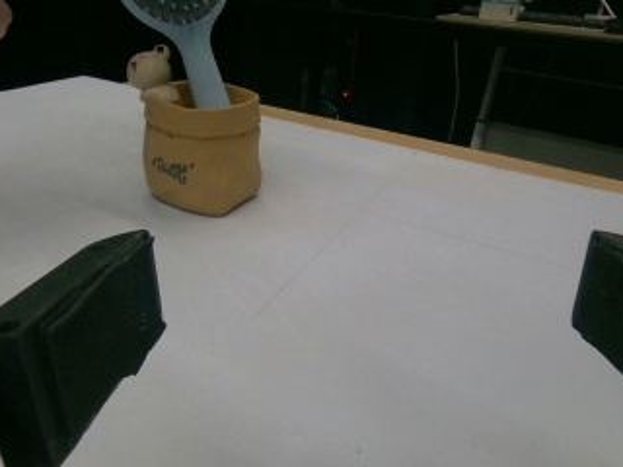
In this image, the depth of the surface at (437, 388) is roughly 182mm.
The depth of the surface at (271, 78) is 1548mm.
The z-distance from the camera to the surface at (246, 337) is 205mm.
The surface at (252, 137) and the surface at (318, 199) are 71mm apart.
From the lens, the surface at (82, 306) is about 65mm away.
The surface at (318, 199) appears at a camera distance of 331mm.
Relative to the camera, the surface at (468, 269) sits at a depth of 257mm.
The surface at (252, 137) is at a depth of 294mm.
